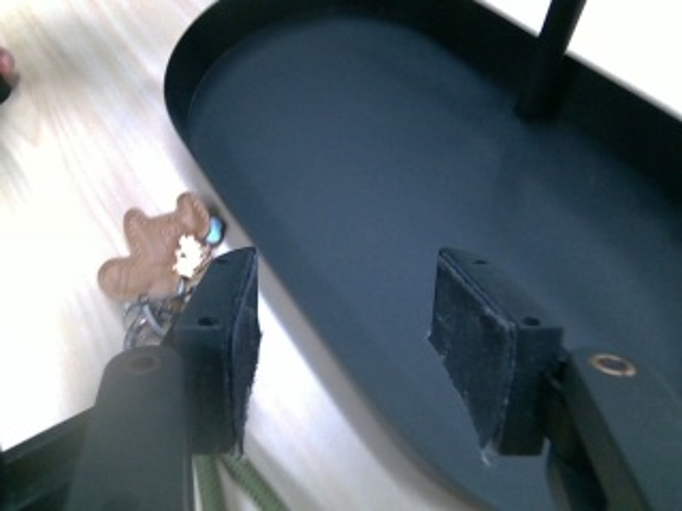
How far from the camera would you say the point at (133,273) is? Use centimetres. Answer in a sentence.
It's roughly 19 centimeters from the lens.
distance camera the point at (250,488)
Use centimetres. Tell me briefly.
About 15 centimeters from the camera.
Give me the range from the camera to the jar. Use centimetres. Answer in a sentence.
No jar in view, so I can't say.
